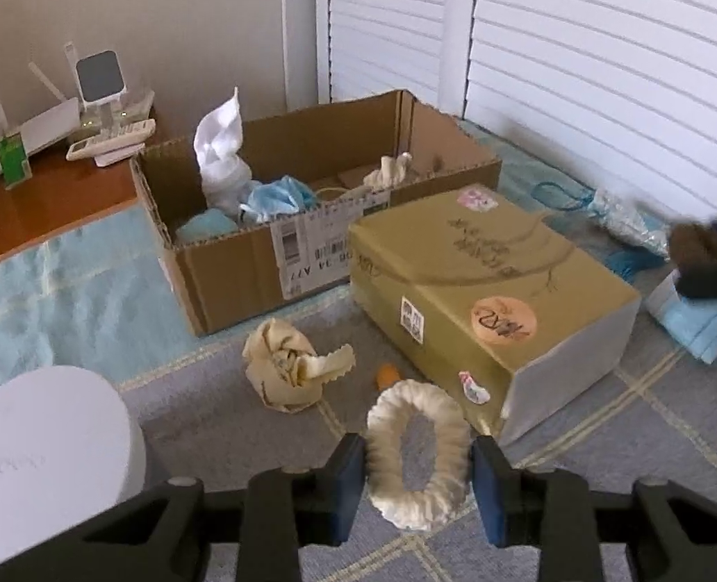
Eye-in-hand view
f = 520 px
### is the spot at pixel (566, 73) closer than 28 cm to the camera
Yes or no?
No

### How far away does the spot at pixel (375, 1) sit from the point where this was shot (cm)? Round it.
It's roughly 73 cm from the lens.

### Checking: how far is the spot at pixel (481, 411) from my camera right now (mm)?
Roughly 230 mm.

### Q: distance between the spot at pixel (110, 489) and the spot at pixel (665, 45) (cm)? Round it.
roughly 45 cm

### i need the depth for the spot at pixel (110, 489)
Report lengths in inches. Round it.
Around 6 in.

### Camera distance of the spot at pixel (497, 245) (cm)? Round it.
Roughly 26 cm.

